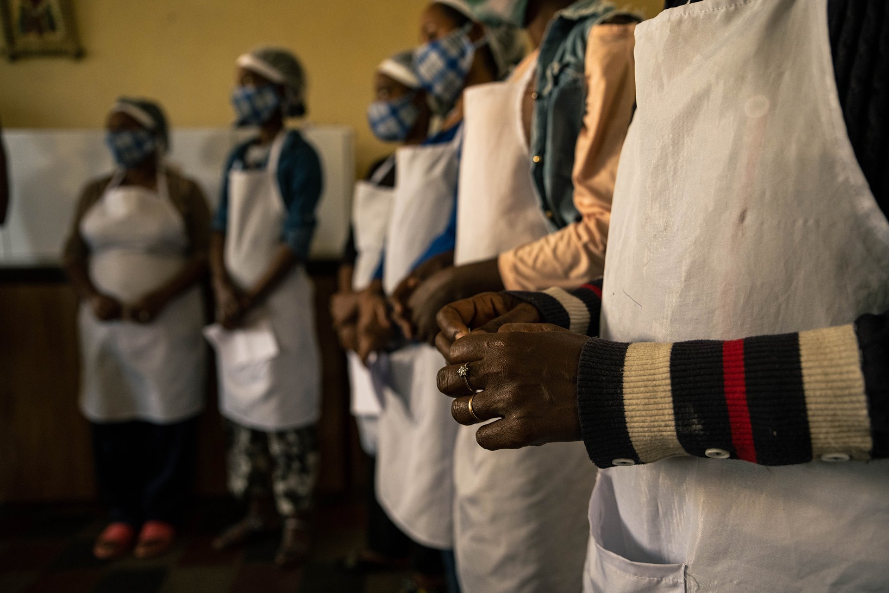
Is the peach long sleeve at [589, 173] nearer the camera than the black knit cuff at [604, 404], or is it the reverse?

The black knit cuff.

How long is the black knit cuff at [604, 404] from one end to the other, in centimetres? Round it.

Around 12 centimetres.

